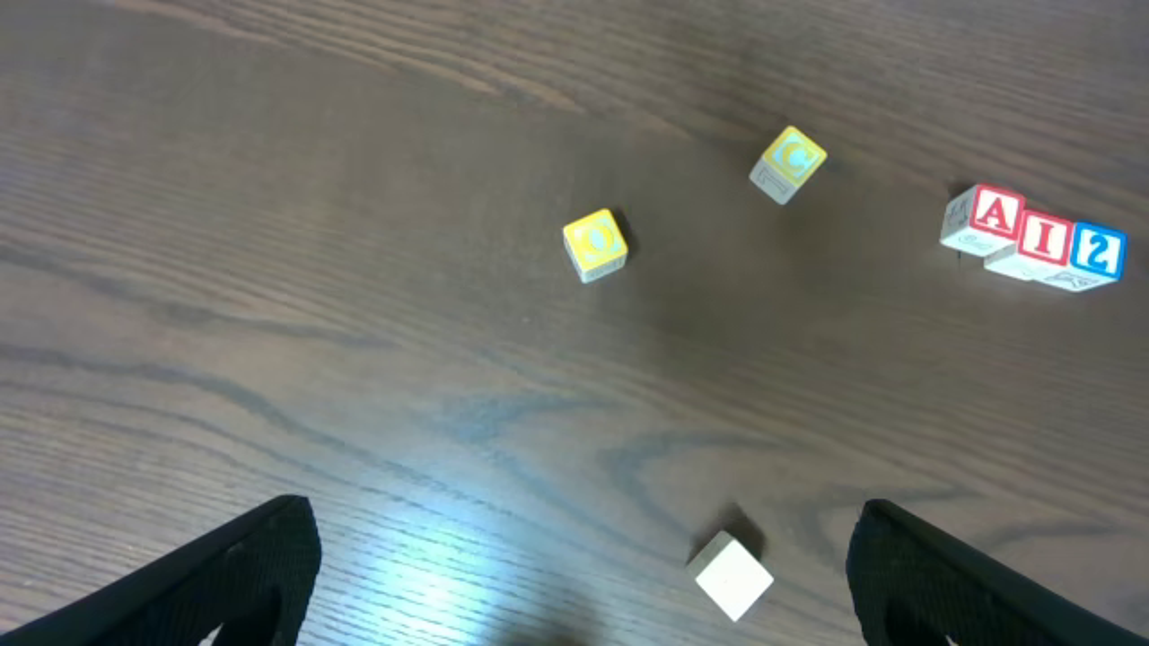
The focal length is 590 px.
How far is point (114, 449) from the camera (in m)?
0.347
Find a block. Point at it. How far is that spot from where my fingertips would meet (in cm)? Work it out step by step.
Where the fingertips would meet: at (573, 529), depth: about 9.5 cm
Block: at (731, 576), depth: about 30.6 cm
Forward = object depth - fingertip depth = 30.6 - 9.5 = 21.1 cm
Right of the fingertips: about 8.1 cm
Down from the fingertips: about 10.0 cm
Straight-line distance = sqrt(forward^2 + right^2 + down^2) = sqrt(21.1^2 + 8.1^2 + 10.0^2) = 24.7 cm
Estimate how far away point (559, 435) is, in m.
0.349
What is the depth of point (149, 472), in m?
0.345
